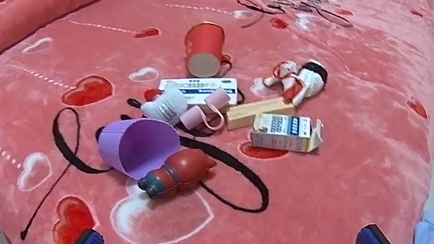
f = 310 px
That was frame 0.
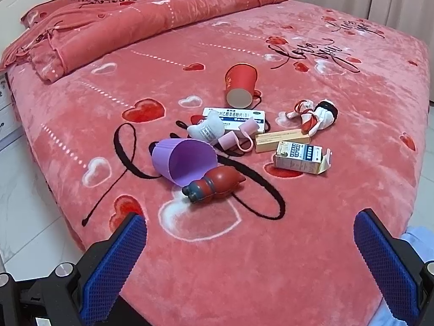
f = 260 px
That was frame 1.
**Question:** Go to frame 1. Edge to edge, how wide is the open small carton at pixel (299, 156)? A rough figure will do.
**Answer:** Approximately 44 mm

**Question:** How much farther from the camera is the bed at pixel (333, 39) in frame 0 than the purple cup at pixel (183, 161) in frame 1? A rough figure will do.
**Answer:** 258 mm

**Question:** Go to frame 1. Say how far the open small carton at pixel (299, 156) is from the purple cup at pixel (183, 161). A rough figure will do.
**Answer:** Approximately 166 mm

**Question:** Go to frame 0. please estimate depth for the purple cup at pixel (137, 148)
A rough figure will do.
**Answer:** Approximately 335 mm

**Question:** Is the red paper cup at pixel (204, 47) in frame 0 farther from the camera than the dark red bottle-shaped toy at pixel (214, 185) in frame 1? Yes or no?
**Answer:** Yes

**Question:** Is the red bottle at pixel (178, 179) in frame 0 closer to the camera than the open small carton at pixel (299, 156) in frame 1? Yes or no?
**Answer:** Yes

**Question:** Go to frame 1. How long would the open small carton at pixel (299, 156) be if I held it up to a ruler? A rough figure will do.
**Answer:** Approximately 82 mm

